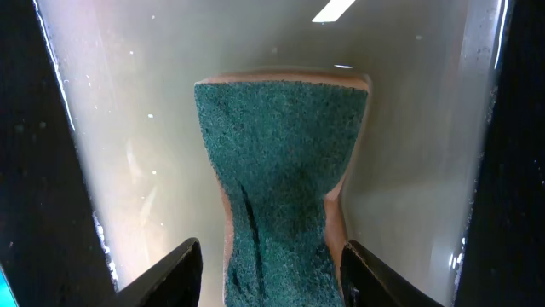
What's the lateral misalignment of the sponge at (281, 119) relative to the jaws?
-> Right 0.3 centimetres
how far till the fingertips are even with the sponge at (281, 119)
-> 0.6 centimetres
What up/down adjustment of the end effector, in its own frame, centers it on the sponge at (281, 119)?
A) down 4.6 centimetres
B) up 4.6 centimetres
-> B)
